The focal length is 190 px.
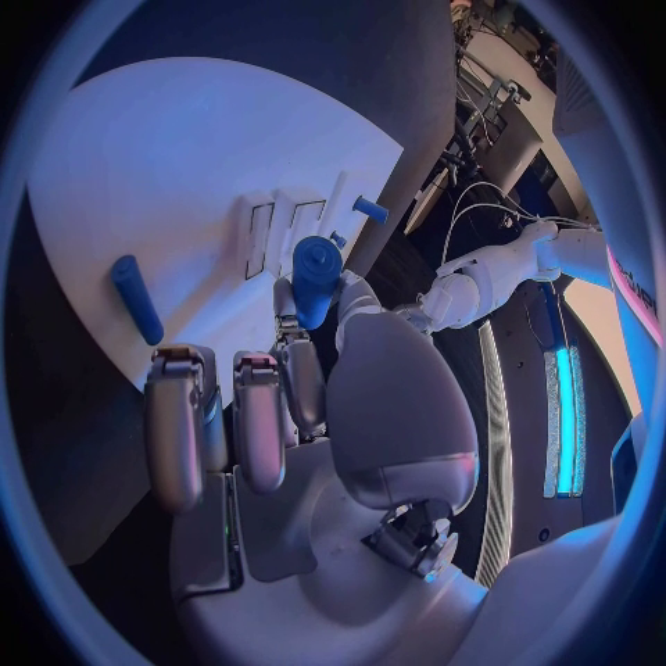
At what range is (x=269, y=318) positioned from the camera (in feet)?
0.848

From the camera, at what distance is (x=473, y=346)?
2.107 metres

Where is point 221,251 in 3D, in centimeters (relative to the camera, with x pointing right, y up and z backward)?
(-7.5, 4.5, -11.5)

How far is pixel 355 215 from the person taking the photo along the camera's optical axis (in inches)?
10.14

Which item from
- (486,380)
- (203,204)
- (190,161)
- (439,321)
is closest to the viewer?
(190,161)

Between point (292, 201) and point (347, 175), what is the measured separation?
0.094 metres

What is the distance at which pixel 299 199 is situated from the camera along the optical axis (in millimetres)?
123

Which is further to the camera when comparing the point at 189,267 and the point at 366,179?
the point at 366,179

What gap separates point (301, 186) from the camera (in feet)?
0.447

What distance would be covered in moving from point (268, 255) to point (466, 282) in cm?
33.2

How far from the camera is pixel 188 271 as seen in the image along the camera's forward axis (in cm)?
9.9

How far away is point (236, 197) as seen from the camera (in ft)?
0.318

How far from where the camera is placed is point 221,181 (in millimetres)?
81

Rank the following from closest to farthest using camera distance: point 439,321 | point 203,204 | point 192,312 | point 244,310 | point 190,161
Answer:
point 190,161 < point 203,204 < point 192,312 < point 244,310 < point 439,321

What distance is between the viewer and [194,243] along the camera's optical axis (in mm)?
92

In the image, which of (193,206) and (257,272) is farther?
(257,272)

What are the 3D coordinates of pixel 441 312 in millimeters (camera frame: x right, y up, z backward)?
(195, 26, -284)

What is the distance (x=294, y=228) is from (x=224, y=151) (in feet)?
0.245

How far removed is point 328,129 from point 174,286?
0.143 metres

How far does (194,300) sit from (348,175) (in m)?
0.178

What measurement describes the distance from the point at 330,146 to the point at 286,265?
95 mm

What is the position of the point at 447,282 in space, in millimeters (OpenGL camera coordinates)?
(216, 72, -293)
